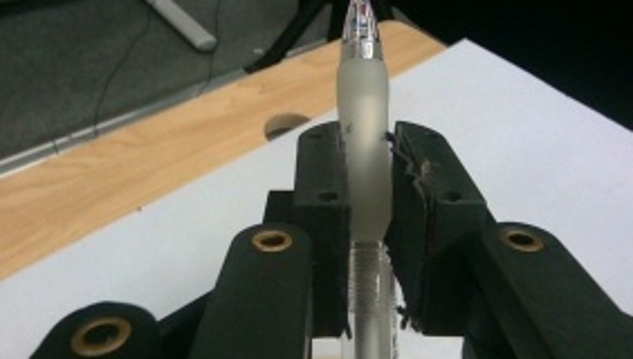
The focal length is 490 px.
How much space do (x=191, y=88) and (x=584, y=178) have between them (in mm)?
1192

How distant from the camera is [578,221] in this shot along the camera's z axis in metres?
0.370

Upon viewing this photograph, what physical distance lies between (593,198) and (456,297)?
371 mm

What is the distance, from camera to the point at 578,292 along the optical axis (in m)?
0.061

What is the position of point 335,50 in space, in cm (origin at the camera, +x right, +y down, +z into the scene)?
(2.1, -14.0, 52.3)

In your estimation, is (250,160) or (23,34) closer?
(250,160)

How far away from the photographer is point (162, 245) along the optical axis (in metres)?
0.305

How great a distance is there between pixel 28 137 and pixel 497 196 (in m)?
1.180

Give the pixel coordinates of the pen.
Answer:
(362, 104)

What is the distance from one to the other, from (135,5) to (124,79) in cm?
43.1

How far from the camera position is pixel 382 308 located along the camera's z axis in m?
0.090

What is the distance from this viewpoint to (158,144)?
1.280 feet

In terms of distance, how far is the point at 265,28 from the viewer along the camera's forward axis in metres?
1.689

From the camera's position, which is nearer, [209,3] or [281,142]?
[281,142]

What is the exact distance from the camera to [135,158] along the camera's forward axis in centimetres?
37.7

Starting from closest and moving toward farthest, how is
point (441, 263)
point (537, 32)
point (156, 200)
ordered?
point (441, 263) → point (156, 200) → point (537, 32)

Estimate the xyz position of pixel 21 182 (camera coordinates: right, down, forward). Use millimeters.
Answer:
(-209, 2, 346)

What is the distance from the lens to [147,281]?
0.287 meters
